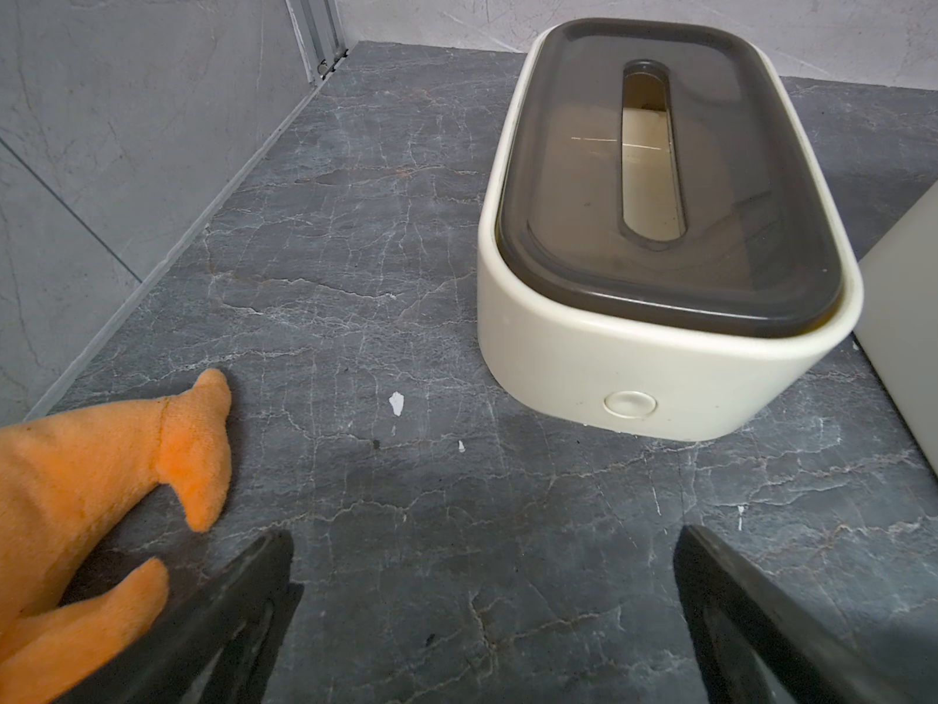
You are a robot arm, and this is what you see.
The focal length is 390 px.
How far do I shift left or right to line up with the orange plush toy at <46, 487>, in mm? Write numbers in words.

left one hundred thirty-four millimetres

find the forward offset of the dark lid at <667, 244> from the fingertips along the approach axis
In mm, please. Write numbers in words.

sixty-four millimetres

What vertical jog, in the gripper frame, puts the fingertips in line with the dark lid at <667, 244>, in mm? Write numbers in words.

up fifty-five millimetres

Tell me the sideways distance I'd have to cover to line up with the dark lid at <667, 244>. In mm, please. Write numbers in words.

right fifty-nine millimetres

